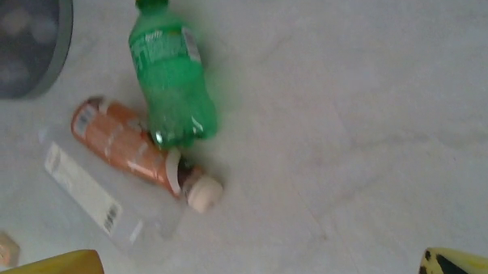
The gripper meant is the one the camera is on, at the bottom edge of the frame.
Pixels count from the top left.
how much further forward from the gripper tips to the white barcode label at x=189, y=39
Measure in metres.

Close to 0.229 metres.

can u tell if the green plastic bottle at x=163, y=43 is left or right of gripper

left

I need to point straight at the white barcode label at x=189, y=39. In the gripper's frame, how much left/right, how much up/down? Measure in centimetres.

To line the gripper up with the white barcode label at x=189, y=39 in its own frame, it should move 6.1 centimetres to the left and 3.3 centimetres up.

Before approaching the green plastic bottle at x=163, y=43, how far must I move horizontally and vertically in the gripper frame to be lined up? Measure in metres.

The alignment correction needed for the green plastic bottle at x=163, y=43 in gripper coordinates is 0.081 metres to the left and 0.032 metres up.

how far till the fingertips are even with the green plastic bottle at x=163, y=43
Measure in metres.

Something like 0.212 metres.

